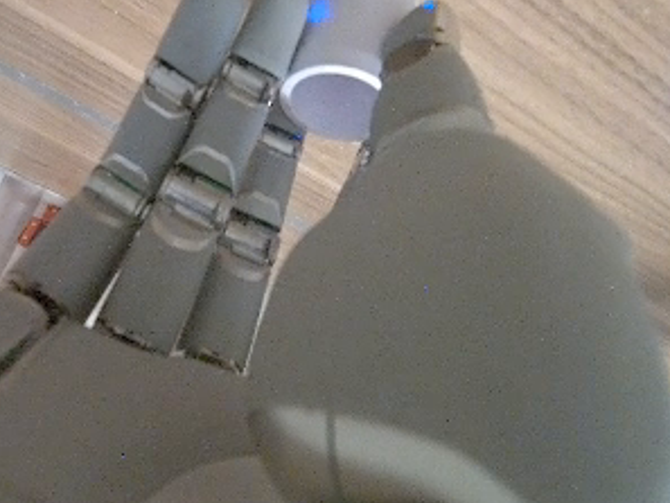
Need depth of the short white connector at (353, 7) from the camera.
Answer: Maybe 124 mm.
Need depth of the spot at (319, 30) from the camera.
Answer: Maybe 124 mm.
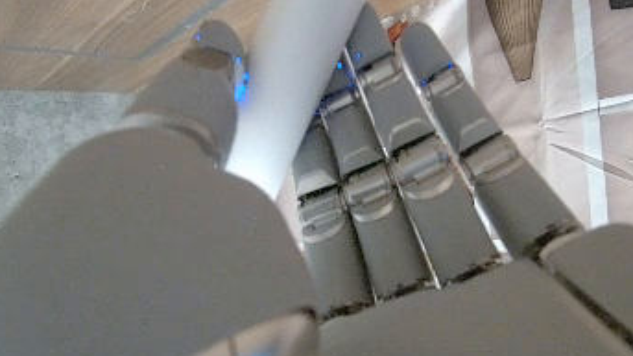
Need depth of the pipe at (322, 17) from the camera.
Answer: Maybe 122 mm.
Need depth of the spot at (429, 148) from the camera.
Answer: Maybe 116 mm.
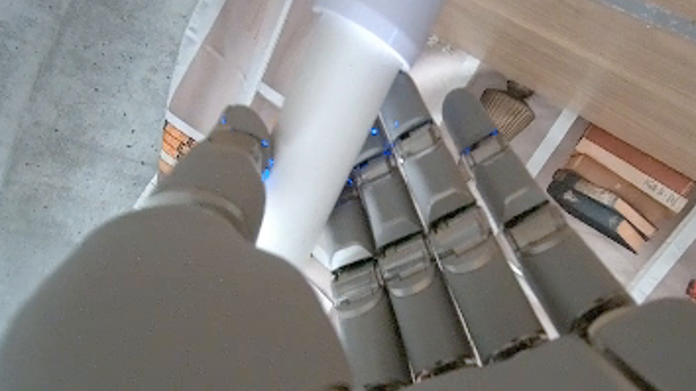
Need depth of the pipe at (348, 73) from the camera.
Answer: Maybe 126 mm.
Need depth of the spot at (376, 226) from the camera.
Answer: Maybe 130 mm.
